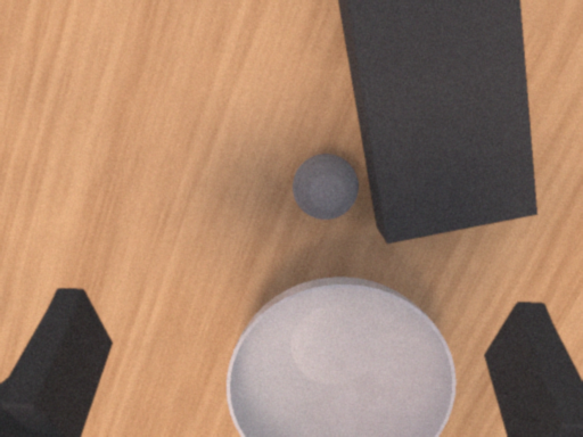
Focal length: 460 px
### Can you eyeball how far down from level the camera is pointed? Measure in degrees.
76°.

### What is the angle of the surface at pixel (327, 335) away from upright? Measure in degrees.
90°.

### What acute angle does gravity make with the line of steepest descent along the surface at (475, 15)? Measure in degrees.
90°.

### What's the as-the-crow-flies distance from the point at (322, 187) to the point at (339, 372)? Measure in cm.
14.6 cm.

